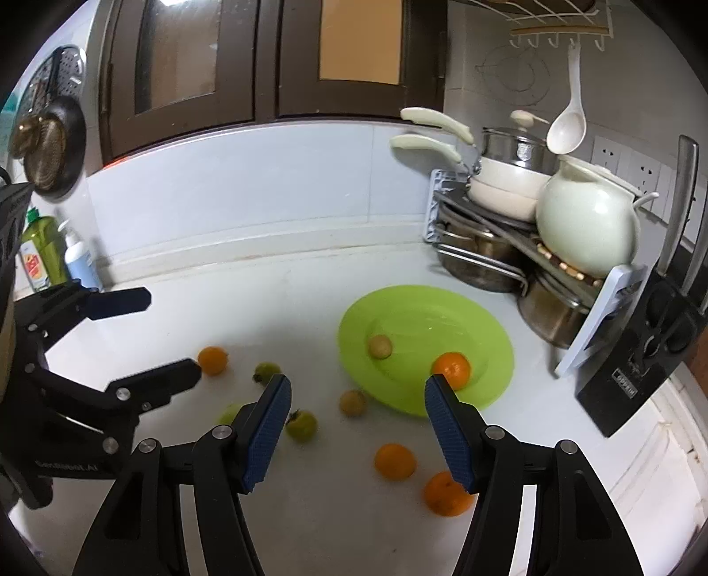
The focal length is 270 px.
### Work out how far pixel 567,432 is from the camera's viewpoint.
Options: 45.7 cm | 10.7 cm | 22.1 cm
22.1 cm

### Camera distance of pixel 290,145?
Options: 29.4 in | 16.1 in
16.1 in

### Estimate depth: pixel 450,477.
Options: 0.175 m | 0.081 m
0.175 m

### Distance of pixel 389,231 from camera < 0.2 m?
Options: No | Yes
No

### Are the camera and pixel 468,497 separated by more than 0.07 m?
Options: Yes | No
Yes

